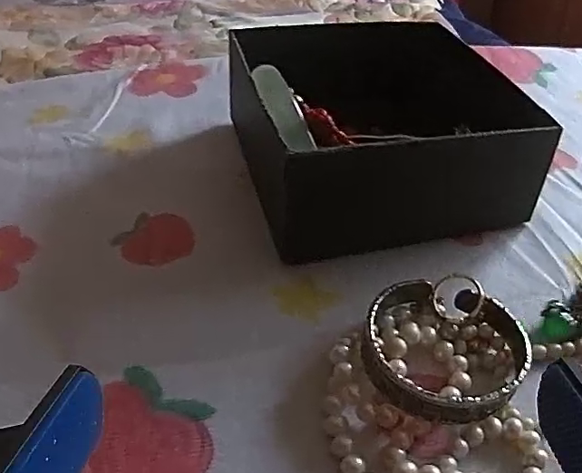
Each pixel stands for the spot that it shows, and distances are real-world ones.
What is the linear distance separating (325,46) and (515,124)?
11.5 centimetres

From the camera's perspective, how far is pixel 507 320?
19.5 centimetres

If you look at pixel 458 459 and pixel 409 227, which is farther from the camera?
pixel 409 227

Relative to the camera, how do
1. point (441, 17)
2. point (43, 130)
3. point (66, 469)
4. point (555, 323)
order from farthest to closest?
point (441, 17), point (43, 130), point (555, 323), point (66, 469)

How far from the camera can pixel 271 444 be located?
0.563 ft

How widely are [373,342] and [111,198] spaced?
153mm

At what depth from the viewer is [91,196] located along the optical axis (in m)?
0.267

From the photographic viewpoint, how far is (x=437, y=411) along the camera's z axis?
0.169 metres

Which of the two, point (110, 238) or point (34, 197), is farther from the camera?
point (34, 197)

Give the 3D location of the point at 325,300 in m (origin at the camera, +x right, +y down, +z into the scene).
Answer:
(0.014, 0.025, 0.220)

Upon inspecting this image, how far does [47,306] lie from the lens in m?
0.211

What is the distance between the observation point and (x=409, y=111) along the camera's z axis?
0.331 meters

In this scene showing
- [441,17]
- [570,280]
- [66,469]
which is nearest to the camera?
[66,469]

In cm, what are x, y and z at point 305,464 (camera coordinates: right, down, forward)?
(0.4, 7.2, 16.6)

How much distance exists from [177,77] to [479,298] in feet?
0.852

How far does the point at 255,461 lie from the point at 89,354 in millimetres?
74

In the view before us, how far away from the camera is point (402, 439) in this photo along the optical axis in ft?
0.552

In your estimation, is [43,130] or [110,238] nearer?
[110,238]

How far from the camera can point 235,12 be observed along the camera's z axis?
1.246 m

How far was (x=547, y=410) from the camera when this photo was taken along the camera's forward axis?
103mm

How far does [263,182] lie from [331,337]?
7.9 centimetres

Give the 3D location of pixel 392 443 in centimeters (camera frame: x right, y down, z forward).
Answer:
(3.2, 6.6, 16.8)

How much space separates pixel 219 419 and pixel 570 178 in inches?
9.35
